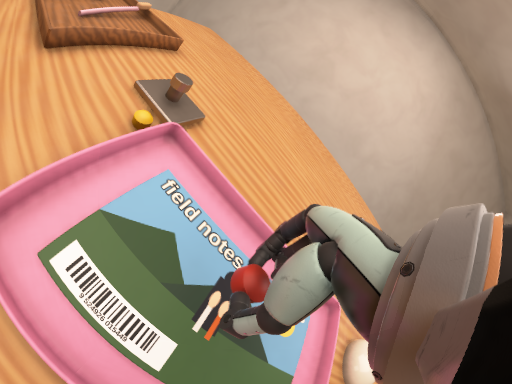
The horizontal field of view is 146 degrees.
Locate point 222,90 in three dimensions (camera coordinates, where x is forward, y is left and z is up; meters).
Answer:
(0.472, 0.087, 0.264)

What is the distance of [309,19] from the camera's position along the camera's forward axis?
4.874 feet

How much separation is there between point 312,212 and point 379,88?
2175 mm

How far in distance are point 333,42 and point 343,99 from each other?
62.2 centimetres

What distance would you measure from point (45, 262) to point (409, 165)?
2.53 metres

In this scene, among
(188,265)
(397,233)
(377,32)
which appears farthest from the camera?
(397,233)

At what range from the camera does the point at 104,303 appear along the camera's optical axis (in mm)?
103

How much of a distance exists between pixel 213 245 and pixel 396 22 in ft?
8.16

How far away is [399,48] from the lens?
128.4cm

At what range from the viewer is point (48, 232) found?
95mm

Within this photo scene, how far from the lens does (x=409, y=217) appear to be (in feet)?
6.53

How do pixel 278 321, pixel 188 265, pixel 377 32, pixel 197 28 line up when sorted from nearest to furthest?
pixel 278 321
pixel 188 265
pixel 197 28
pixel 377 32

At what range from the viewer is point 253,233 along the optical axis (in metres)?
0.27

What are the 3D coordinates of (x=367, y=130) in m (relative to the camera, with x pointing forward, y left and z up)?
(1.813, -1.165, 0.642)

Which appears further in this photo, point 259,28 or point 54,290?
point 259,28

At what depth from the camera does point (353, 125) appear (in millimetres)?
1850

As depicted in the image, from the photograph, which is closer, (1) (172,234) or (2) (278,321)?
(2) (278,321)

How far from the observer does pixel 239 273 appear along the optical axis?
0.13 m

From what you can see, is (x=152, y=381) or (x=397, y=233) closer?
(x=152, y=381)

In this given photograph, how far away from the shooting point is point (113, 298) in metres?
0.11

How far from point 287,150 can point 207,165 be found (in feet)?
1.14

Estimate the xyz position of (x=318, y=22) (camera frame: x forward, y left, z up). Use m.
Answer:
(1.472, -0.639, 1.734)

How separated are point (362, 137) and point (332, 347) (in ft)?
6.88
